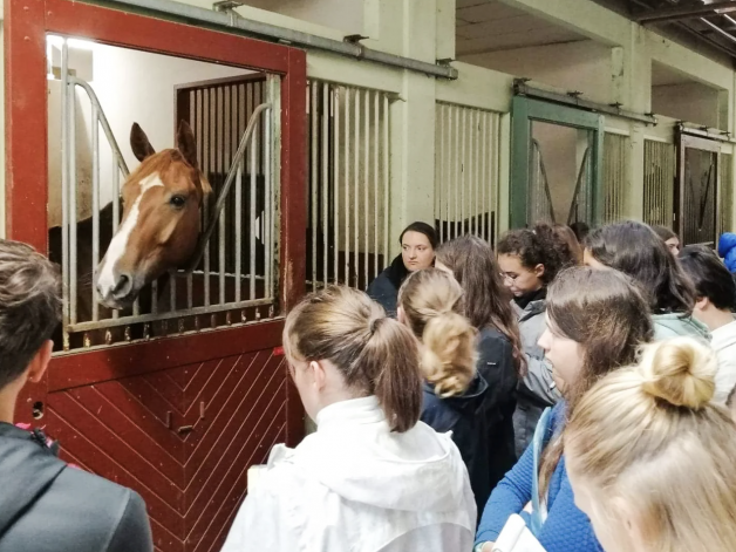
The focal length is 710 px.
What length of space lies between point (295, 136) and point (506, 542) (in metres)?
1.95

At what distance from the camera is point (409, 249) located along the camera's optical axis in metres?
3.27

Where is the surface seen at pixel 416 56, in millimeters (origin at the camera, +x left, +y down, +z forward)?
(-237, -1073, 3475)

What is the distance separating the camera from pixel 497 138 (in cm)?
423

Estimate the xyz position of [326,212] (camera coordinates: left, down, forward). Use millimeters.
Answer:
(185, -280, 3142)

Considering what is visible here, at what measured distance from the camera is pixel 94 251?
2254mm

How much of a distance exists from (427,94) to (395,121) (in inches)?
10.1

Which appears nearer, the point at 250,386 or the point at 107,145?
the point at 250,386

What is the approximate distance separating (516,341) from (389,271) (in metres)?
1.19

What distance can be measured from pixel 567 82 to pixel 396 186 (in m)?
2.88

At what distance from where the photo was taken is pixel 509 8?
5.03 metres

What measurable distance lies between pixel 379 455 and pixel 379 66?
7.92 feet

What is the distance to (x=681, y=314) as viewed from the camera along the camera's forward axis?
6.71ft

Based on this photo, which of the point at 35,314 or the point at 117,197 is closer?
the point at 35,314

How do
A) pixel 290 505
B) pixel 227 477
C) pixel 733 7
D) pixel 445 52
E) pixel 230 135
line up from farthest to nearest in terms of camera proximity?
pixel 733 7, pixel 445 52, pixel 230 135, pixel 227 477, pixel 290 505

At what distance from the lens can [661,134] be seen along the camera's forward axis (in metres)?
6.07

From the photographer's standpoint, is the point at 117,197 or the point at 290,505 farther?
the point at 117,197

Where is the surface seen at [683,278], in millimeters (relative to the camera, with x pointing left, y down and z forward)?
(-946, 6, 2167)

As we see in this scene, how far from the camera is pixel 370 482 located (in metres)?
1.16

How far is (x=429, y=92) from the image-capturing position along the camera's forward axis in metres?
3.57

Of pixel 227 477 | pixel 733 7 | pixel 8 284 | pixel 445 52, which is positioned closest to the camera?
pixel 8 284

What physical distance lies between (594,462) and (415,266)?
92.8 inches

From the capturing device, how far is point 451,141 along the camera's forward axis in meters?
4.09
